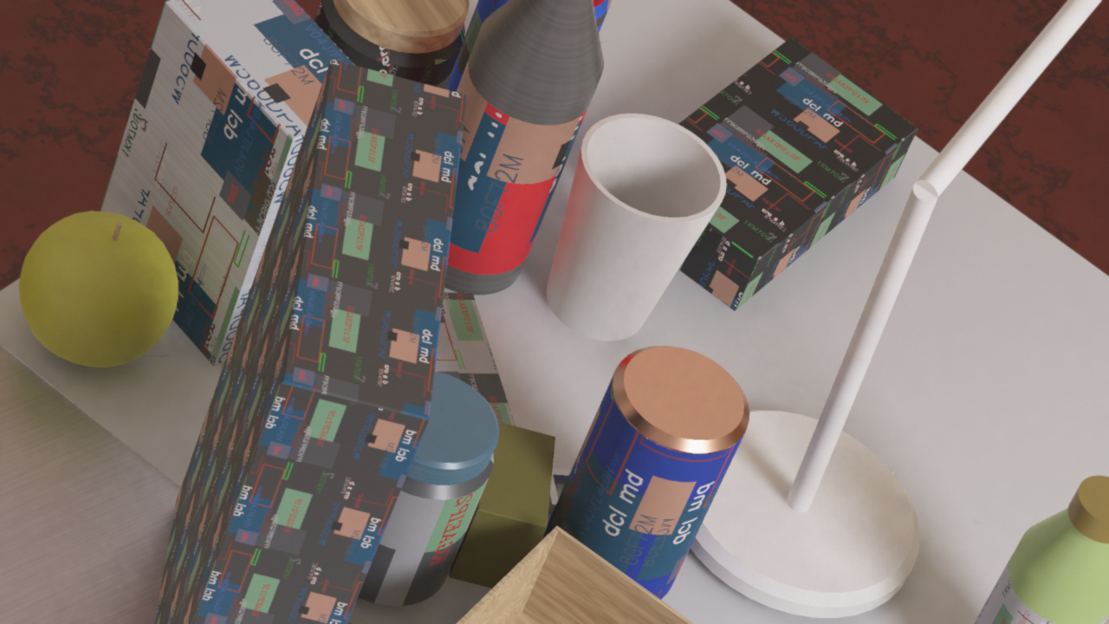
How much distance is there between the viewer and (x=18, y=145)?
336.6 cm

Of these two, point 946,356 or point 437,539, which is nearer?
point 437,539

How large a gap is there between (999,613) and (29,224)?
140.7 centimetres

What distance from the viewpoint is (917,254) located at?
7.619 ft

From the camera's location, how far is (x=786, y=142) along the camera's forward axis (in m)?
2.29

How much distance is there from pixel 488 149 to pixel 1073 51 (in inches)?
69.46

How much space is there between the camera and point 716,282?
7.373 ft

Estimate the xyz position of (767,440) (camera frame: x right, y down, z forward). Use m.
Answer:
(0.104, 0.063, 2.165)

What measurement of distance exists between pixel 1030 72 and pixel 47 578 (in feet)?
1.63

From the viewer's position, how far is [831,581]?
2.11 meters

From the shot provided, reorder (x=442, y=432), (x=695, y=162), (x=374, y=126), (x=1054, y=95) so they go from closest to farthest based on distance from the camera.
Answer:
(x=374, y=126) < (x=442, y=432) < (x=695, y=162) < (x=1054, y=95)

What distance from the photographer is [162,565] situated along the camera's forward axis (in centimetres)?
202.1

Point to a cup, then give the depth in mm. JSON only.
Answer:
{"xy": [630, 222], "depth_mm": 2137}

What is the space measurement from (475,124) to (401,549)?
238 mm

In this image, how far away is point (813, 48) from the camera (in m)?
3.73

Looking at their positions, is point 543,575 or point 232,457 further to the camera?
point 543,575

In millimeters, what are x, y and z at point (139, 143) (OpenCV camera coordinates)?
(-198, -80, 2103)

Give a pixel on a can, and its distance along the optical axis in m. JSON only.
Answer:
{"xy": [653, 462], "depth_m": 2.006}

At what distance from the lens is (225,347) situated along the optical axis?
210.9 centimetres
